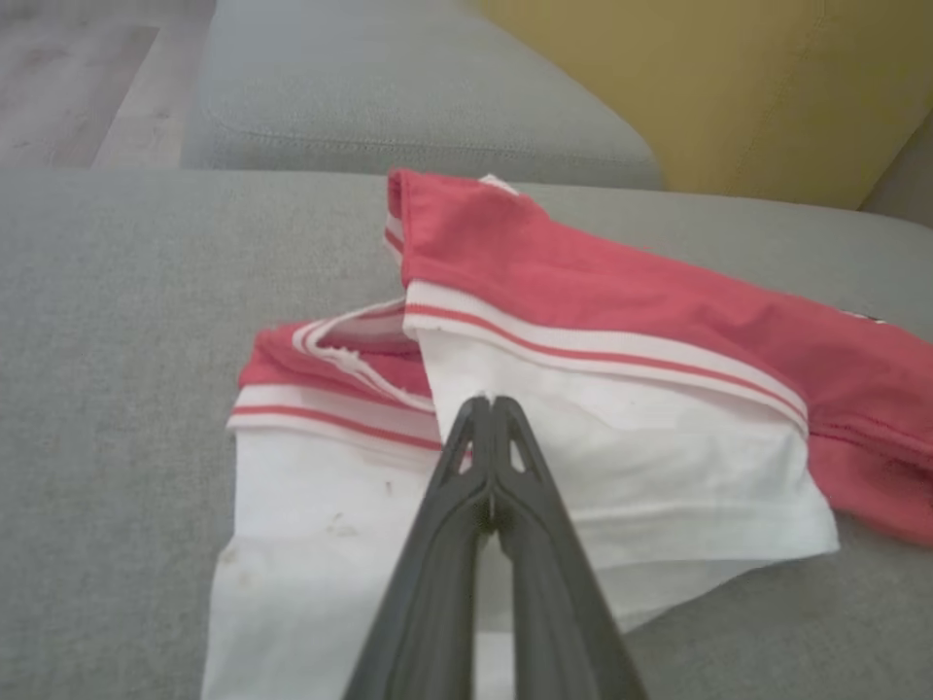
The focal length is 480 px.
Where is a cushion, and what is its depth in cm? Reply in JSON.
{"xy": [356, 86], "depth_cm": 49.5}
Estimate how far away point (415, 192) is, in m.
0.162
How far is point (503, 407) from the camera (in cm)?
9.8
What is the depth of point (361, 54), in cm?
55.1
